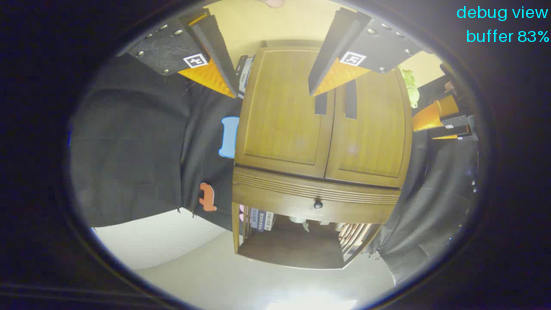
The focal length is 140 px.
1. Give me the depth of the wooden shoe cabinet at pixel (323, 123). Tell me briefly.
Around 35.4 centimeters.
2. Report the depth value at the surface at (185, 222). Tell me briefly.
It's 120.4 centimeters away.
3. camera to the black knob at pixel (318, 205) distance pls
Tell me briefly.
Depth: 35.9 centimeters.
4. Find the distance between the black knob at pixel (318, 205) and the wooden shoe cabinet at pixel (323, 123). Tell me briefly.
I'd say 26.3 centimeters.
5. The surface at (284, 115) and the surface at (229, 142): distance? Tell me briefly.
Estimated: 59.9 centimeters.
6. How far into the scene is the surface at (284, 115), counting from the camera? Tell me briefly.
Somewhere near 38.1 centimeters.
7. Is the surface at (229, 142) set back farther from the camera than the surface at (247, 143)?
yep
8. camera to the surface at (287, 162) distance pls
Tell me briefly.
I'd say 38.6 centimeters.
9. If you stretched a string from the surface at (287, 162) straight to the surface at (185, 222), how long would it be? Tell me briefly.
Straight line: 169.5 centimeters.
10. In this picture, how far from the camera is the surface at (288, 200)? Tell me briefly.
The depth is 40.4 centimeters.
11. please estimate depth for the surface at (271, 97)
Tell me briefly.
The depth is 38.9 centimeters.
